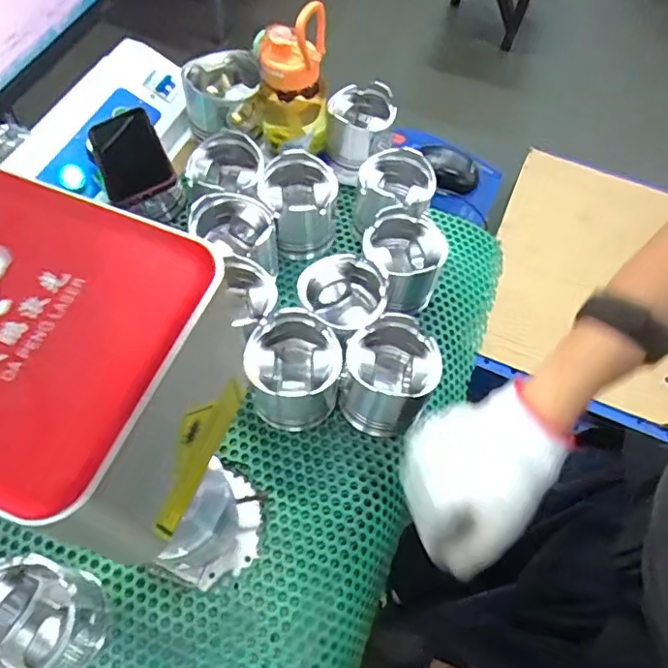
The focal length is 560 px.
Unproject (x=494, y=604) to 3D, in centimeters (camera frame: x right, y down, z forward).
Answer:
(15.4, 26.1, 53.6)

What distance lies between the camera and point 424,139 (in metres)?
0.848

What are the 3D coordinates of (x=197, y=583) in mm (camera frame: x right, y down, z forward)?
(-125, 230, 513)

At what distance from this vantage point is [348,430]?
584 mm

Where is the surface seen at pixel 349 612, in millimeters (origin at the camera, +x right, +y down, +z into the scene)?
(14, 255, 509)

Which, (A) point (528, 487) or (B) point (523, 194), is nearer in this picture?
(A) point (528, 487)

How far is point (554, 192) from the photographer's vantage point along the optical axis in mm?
1646

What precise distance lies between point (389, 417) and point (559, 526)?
17.9 centimetres

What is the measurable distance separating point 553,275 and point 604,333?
1227mm

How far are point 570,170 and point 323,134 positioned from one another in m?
1.182

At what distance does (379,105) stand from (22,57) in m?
0.463

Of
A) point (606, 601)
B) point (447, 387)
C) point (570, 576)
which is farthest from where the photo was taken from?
point (447, 387)

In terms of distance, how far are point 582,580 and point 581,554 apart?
0.93 inches

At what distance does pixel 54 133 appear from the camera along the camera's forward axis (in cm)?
88.2

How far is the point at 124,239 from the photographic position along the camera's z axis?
186mm

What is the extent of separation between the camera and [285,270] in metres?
0.689

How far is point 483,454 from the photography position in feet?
1.304

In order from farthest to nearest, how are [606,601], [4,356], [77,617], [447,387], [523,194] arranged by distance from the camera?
[523,194]
[447,387]
[77,617]
[606,601]
[4,356]

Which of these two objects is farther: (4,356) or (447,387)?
(447,387)

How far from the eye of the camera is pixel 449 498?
0.394 meters

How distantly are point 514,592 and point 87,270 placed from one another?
47.6cm

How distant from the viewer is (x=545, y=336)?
1665mm

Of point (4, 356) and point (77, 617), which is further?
point (77, 617)
